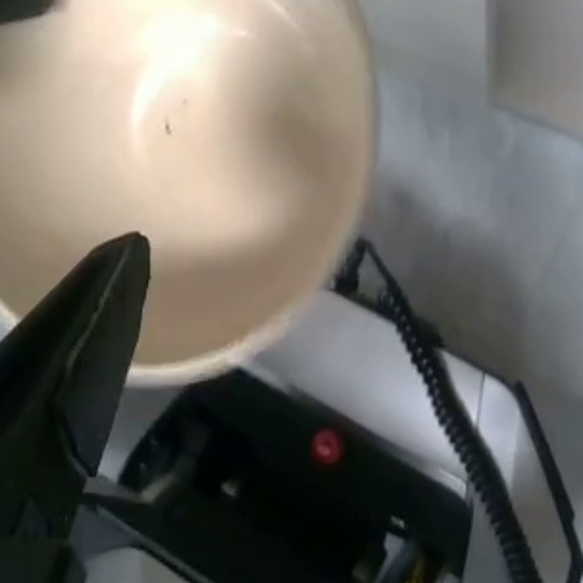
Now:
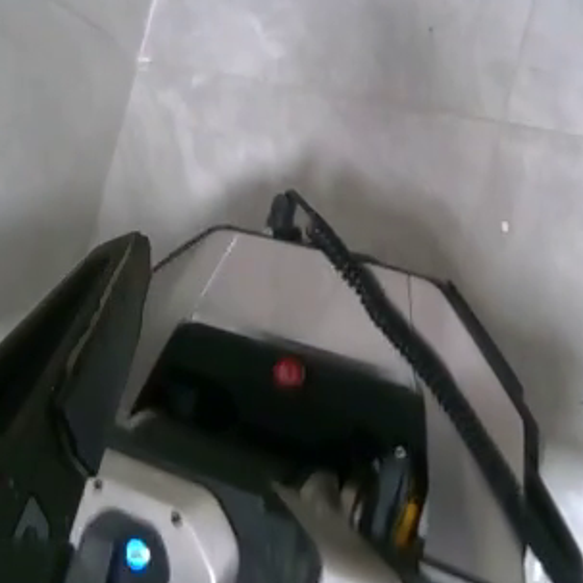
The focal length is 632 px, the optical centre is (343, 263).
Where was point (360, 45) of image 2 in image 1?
[375, 227]
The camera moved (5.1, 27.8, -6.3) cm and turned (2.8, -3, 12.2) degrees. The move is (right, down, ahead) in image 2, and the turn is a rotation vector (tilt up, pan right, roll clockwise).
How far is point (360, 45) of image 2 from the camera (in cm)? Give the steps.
In image 1: (375, 227)
Lens distortion: small
Corrected for the turn = (375, 227) rotated by (-2.8, 3, -12.2) degrees = (403, 248)
Shift in y = 248 - 45 = 203 px
Pixels from centre = 248 - 263 = -15 px
Depth = (focal length * move down - pixels from centre * move ahead) / shift = (632 * 27.8 - (-15) * (-6.3)) / 203 = (17569.6 - 94.5) / 203 = 17475.1 / 203 = 86.1 cm
